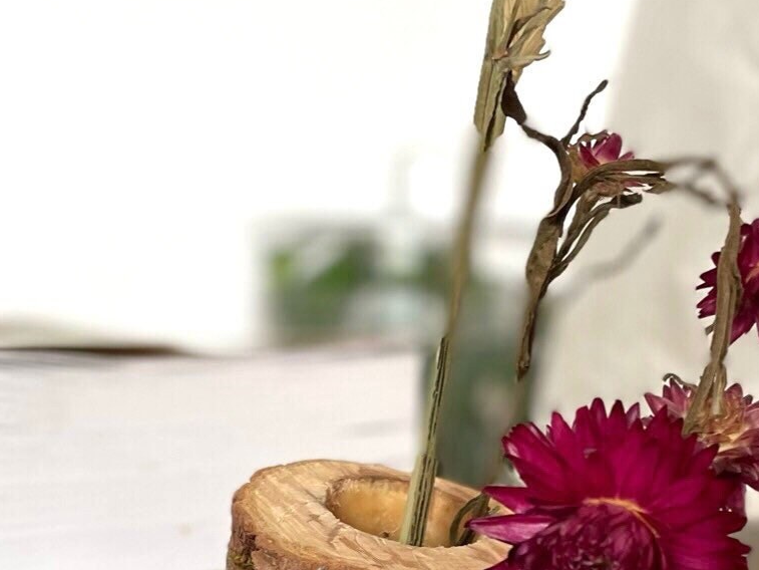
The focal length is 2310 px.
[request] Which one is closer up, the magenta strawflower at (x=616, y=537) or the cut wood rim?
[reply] The magenta strawflower
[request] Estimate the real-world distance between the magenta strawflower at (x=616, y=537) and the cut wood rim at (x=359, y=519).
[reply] 0.092 meters
